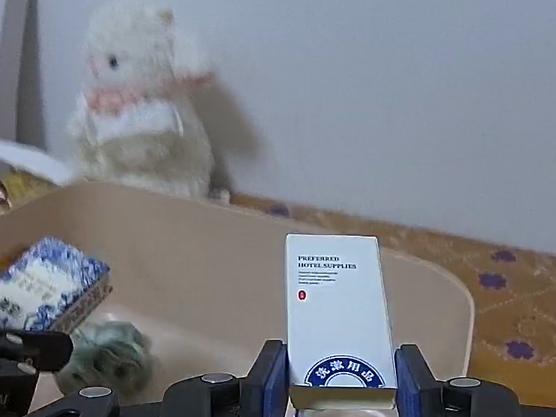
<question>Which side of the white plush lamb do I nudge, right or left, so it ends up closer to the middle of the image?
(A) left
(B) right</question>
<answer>A</answer>
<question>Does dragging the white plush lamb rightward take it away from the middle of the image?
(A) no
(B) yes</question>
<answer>A</answer>
